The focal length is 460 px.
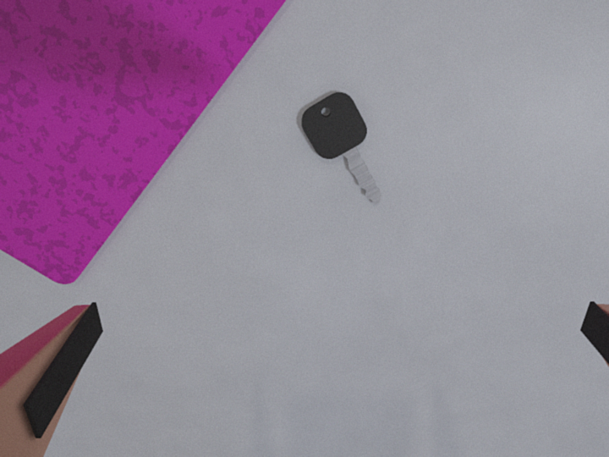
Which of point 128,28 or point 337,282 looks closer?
point 128,28

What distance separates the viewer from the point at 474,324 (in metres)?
0.247

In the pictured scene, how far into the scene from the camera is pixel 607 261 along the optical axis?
23.2 cm

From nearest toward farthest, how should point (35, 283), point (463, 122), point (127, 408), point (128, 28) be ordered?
point (128, 28) < point (463, 122) < point (35, 283) < point (127, 408)

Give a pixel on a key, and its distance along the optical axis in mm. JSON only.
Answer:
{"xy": [340, 136], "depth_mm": 199}

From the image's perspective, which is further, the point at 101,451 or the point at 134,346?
the point at 101,451

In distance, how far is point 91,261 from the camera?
0.227 m

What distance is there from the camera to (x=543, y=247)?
227 mm

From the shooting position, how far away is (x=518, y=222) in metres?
0.221

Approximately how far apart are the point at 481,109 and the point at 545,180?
4.8 centimetres

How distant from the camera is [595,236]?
22.5 cm

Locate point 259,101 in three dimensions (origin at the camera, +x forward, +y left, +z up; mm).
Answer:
(195, 19, 54)

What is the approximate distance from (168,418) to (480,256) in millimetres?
200

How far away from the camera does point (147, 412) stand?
0.893 ft

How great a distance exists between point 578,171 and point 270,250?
0.482 feet

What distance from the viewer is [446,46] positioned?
0.186m

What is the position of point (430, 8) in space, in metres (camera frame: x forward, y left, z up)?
(0.180, -0.049, 0.086)
